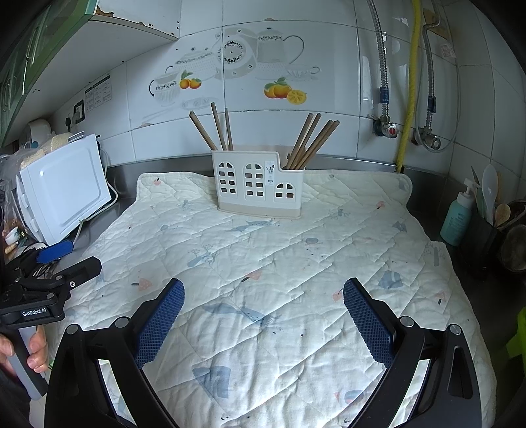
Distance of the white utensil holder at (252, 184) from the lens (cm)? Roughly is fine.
41 cm.
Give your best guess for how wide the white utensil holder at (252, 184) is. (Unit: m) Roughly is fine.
0.19 m.
